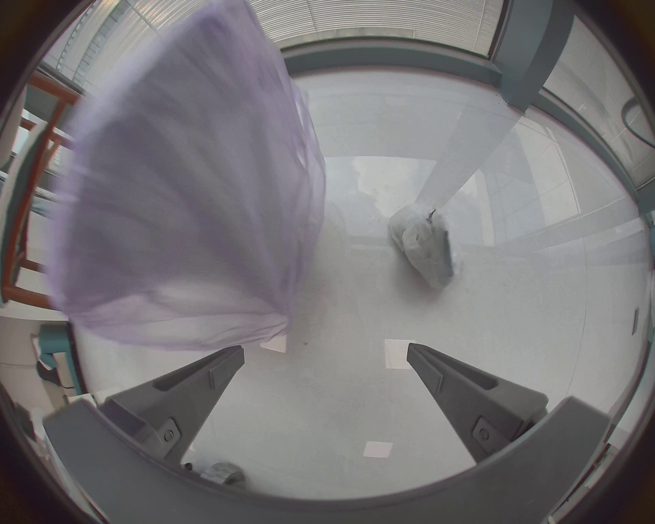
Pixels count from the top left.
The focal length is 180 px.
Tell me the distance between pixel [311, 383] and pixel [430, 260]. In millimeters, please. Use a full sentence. From pixel [311, 383] to pixel [430, 260] it is 218 millimetres.
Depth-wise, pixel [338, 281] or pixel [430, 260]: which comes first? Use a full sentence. Pixel [338, 281] and pixel [430, 260] differ in depth, and the closer of them is pixel [430, 260].
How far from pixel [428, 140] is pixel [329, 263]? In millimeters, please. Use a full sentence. The estimated distance from pixel [428, 140] to pixel [329, 263] is 262 millimetres.
